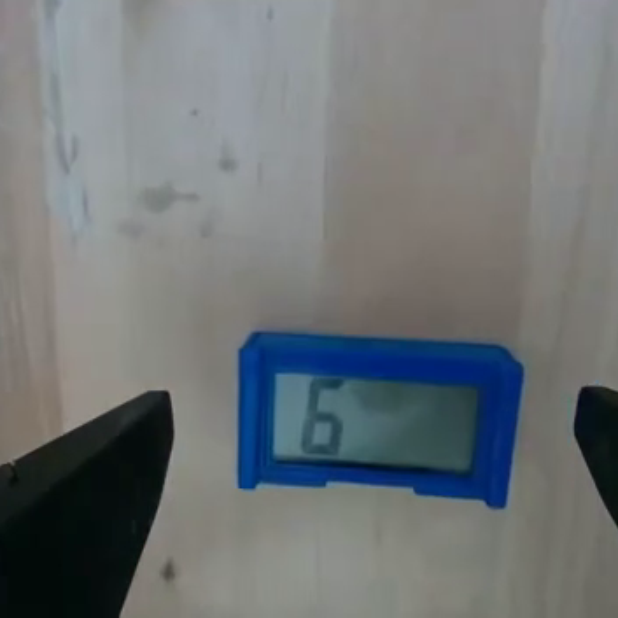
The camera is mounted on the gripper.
The small blue rectangular plastic timer at pixel <379, 419> is located 2.2 cm from the end effector's fingertips.
